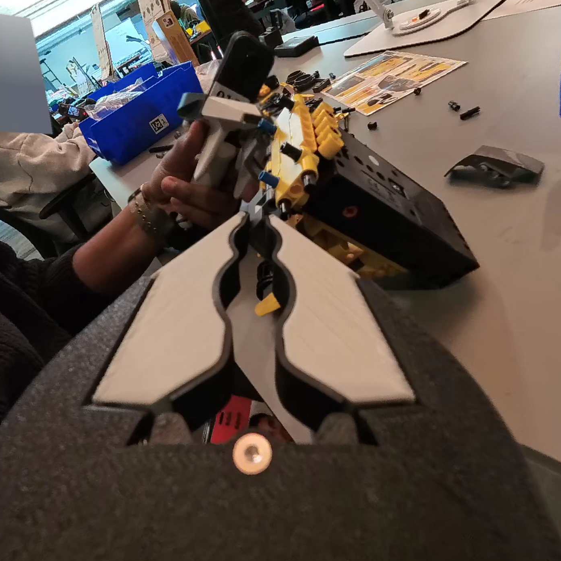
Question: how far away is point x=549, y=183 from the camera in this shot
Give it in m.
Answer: The depth is 0.217 m.

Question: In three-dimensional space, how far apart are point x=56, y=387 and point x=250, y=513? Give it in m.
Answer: Just about 0.046 m.

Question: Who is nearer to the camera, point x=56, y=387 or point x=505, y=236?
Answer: Point x=56, y=387.

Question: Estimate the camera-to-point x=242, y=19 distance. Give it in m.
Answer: Close to 1.920 m.

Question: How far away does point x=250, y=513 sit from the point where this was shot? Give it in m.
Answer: It's roughly 0.049 m from the lens.

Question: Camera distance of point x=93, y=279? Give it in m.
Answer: 0.363 m or so.

